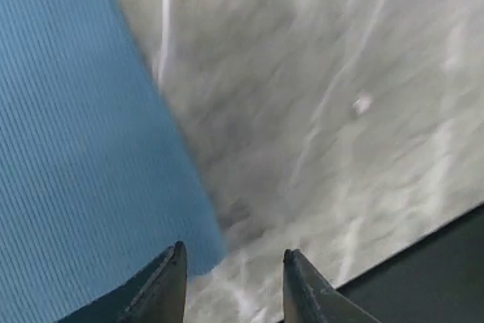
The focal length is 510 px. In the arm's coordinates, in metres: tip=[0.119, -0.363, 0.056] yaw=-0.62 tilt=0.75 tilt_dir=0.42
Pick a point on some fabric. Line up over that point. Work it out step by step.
Fabric: pixel (17, 173)
Going straight down, the gripper lands at: (186, 218)
Gap right in the image ≈ -0.056 m
Gap up in the image ≈ 0.022 m
Image right, in the arm's axes = (cos(yaw), sin(yaw)) = (cos(-0.62), sin(-0.62)) = (0.814, -0.581)
Image up, in the arm's axes = (-sin(yaw), cos(yaw)) = (0.581, 0.814)
Move = gap right × image right + gap up × image up = -0.056 × (0.814, -0.581) + 0.022 × (0.581, 0.814) = (-0.033, 0.050) m
Target = tip + move = (0.119, -0.363) + (-0.033, 0.050) = (0.086, -0.313) m
Distance to move = √((-0.033)² + 0.050²) = 0.060 m
Already lined up (within 0.02 m)? 0.060 ≥ 0.02, so no
